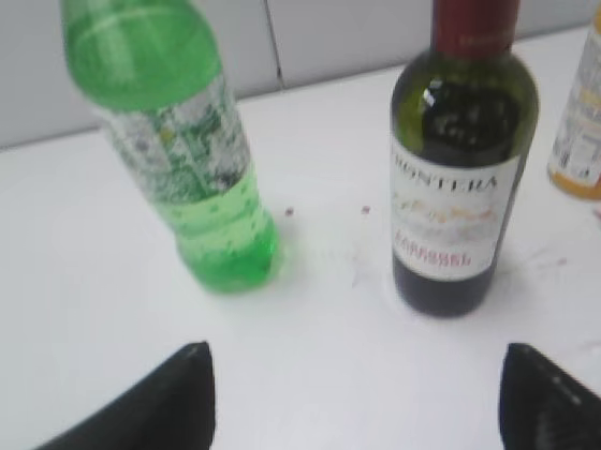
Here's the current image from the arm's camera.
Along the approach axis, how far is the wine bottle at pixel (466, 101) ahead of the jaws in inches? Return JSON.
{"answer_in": 4.6}

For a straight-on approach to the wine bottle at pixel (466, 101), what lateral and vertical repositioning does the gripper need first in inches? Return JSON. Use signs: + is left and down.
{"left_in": -1.8, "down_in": -2.0}

